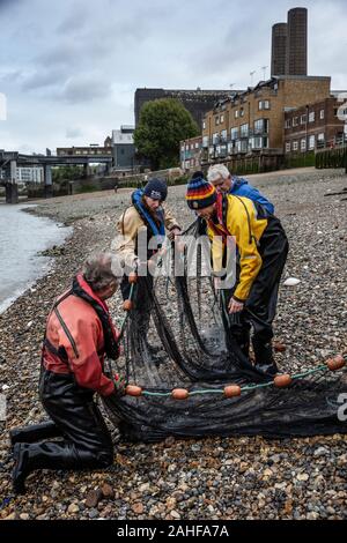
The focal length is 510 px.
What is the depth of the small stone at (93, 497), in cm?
378.8
